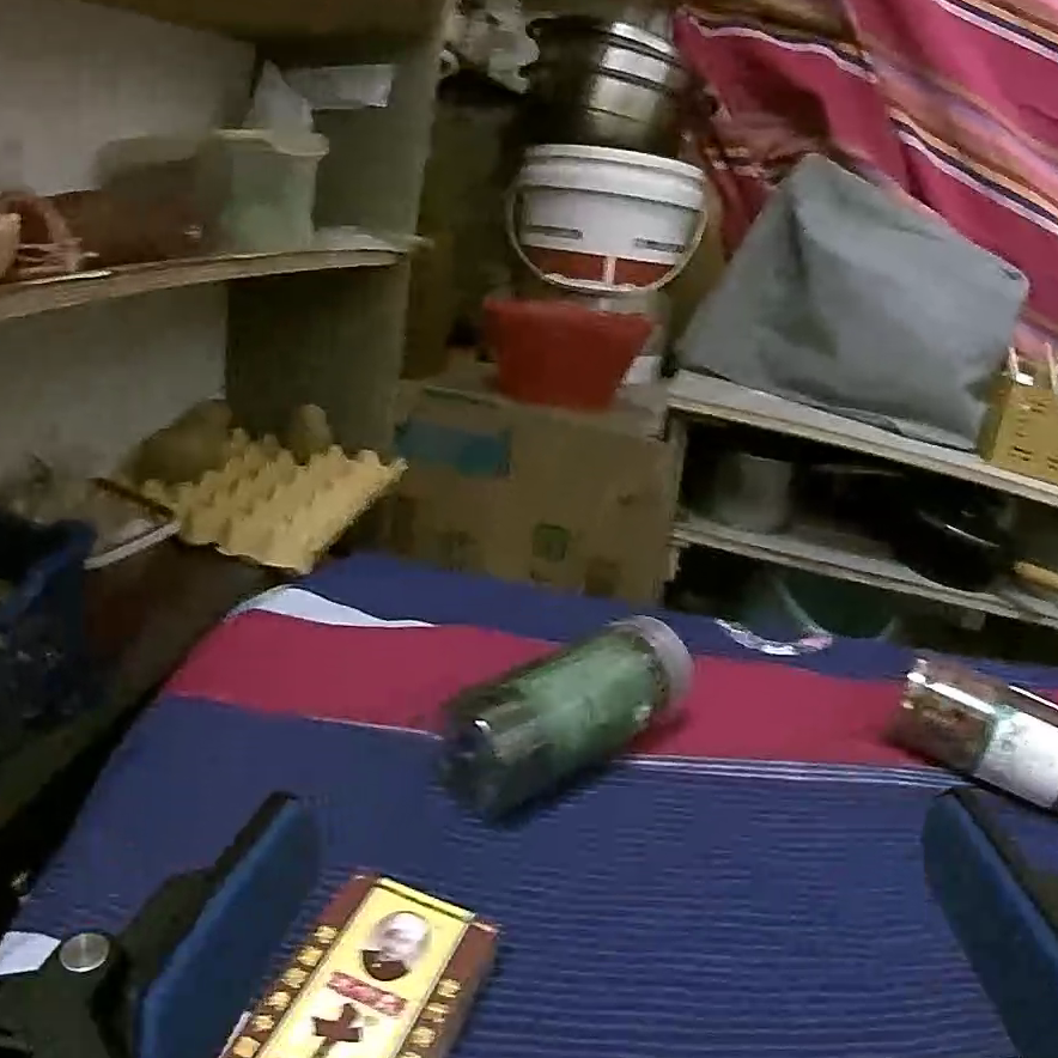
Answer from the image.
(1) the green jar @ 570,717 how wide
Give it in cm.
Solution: 5.8 cm
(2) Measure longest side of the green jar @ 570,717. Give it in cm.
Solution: 14.0 cm
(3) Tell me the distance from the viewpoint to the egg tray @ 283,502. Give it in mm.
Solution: 733 mm
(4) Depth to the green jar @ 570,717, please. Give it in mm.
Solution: 323 mm
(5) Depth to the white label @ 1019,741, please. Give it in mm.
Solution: 360 mm
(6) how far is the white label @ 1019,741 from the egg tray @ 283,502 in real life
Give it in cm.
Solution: 71.2 cm
